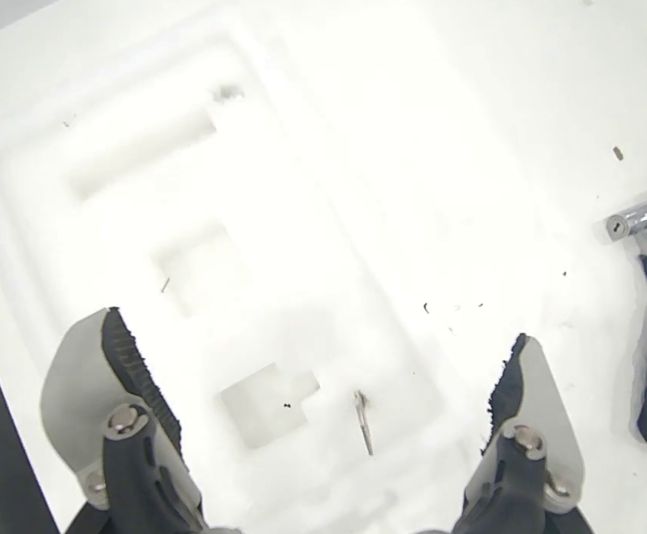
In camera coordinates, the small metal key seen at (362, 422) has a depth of 22.2 centimeters.
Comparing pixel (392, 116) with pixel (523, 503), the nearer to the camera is pixel (523, 503).
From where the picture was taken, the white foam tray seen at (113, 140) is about 26.5 centimeters away.
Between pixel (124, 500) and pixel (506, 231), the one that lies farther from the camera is pixel (506, 231).
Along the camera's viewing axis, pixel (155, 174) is 25.9 centimeters out.
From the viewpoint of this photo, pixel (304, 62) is 28.4 centimeters away.
